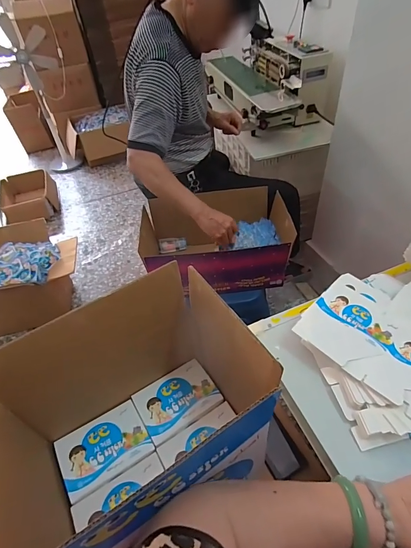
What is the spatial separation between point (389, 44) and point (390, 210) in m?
0.486

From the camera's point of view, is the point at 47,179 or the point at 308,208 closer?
the point at 308,208

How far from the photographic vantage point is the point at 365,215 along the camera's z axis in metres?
1.211

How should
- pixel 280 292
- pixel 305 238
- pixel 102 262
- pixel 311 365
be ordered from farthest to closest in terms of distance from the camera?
pixel 102 262
pixel 305 238
pixel 280 292
pixel 311 365

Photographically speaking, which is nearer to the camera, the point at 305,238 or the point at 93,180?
the point at 305,238

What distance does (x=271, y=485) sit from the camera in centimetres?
35.6

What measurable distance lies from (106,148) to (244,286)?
6.751 ft

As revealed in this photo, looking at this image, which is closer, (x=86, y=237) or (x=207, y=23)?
(x=207, y=23)

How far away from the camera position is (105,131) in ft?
8.239

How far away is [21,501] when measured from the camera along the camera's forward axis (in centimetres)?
38.3

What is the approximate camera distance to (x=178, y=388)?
59.9 centimetres

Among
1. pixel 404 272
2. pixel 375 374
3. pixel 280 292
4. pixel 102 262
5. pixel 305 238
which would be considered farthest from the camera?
pixel 102 262

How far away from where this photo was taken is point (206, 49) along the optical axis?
0.919 meters

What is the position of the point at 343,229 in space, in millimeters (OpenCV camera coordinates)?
(580, -186, 1344)

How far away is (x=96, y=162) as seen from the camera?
8.638 feet

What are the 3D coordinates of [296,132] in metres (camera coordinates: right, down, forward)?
(0.382, -0.595, 1.350)

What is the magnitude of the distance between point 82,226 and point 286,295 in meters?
1.395

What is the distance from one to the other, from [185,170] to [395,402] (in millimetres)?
920

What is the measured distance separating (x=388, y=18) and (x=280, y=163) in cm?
65.2

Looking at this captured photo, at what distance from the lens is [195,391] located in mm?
589

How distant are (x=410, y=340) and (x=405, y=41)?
846 millimetres

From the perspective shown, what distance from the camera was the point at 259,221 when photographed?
45.60 inches

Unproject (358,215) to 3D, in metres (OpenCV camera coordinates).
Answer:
(0.593, -0.229, 1.246)
